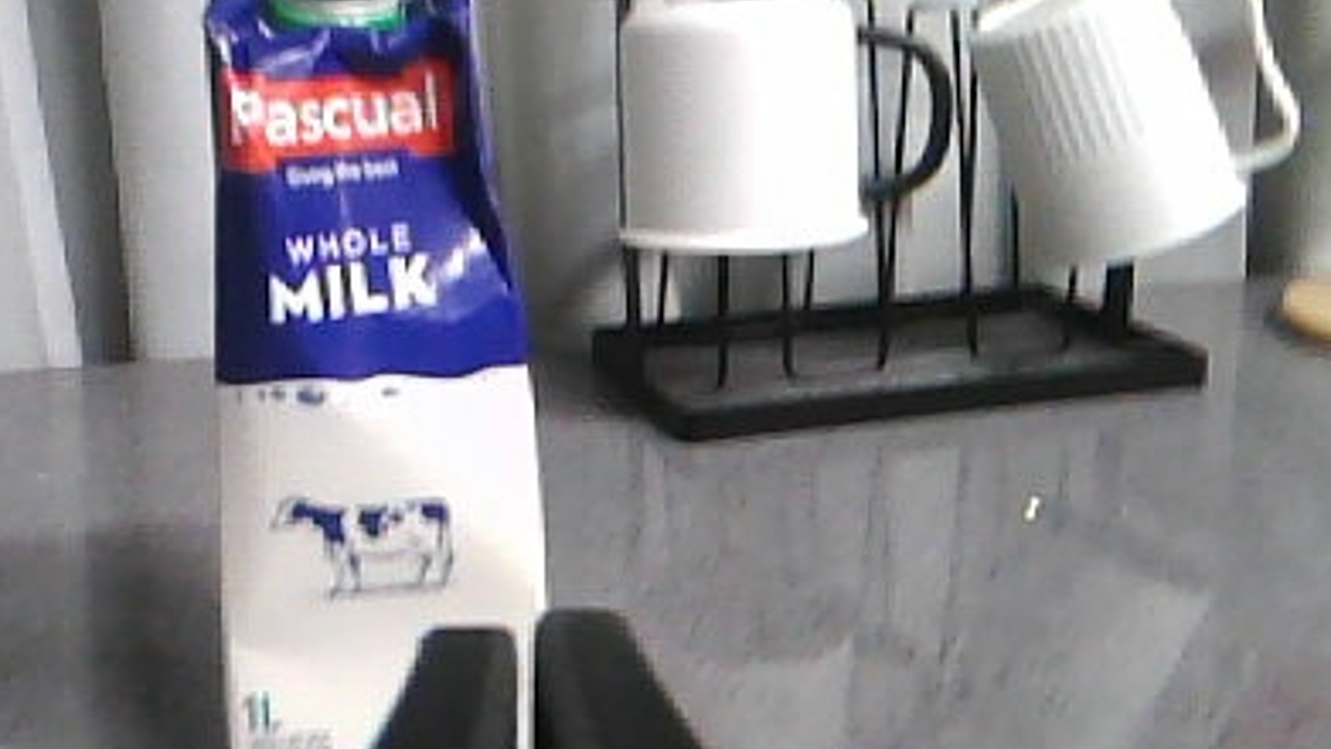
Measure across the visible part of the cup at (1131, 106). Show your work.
Physical size ≈ 10.7 cm
Opposite edges: (1003, 144), (1278, 65)
Size in the image = √((1278 − 1003)² + (144 − 65)²) = 286 px
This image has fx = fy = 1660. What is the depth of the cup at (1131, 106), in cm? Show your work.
Distance = focal length × physical size ÷ size in the image = 1660 × 10.7 ÷ 286 = 62.1 cm
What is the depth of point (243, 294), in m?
0.344
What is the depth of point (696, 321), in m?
0.744
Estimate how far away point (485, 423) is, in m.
0.358
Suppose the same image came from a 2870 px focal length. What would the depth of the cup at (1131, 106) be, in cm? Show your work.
Distance = focal length × physical size ÷ size in the image = 2870 × 10.7 ÷ 286 = 107.4 cm
